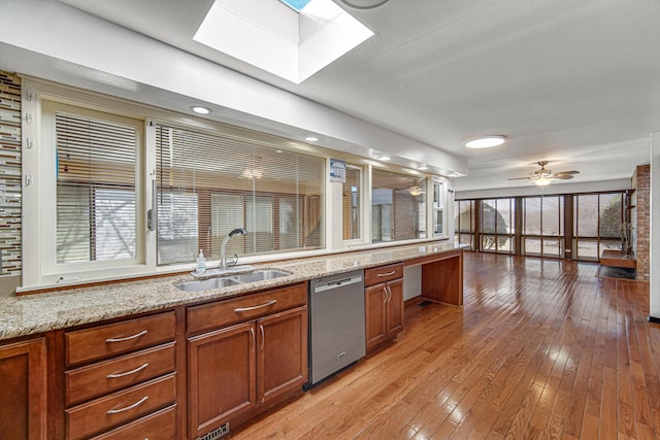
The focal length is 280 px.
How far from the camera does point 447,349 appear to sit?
9.29ft

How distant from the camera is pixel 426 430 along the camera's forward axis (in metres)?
1.77

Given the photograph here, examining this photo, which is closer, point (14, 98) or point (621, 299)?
point (14, 98)

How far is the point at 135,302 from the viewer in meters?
1.45

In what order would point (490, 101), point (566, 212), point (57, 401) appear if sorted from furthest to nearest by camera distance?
point (566, 212), point (490, 101), point (57, 401)

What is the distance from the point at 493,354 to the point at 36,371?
3.31 meters

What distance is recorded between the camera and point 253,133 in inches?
102

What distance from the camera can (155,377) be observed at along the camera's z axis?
144 centimetres

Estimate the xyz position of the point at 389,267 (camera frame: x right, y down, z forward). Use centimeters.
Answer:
(61, 49, 285)

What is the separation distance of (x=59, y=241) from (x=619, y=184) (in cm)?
1128

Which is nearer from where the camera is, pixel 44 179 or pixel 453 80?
pixel 44 179

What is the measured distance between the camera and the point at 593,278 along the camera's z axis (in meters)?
6.00

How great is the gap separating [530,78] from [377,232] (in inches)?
97.4

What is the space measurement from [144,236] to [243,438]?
1.51 meters

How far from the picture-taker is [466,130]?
335cm

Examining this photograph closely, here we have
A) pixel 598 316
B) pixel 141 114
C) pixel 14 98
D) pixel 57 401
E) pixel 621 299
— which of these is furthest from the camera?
pixel 621 299

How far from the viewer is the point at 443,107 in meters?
2.67

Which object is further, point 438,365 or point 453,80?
point 438,365

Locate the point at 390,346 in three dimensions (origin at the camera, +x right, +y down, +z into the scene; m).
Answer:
(0.63, 1.33, 2.91)

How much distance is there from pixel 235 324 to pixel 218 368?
263 mm

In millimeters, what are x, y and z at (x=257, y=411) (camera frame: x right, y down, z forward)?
(-494, 1303, 1876)

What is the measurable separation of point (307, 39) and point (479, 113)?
1880 millimetres

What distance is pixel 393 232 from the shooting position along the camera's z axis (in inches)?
170
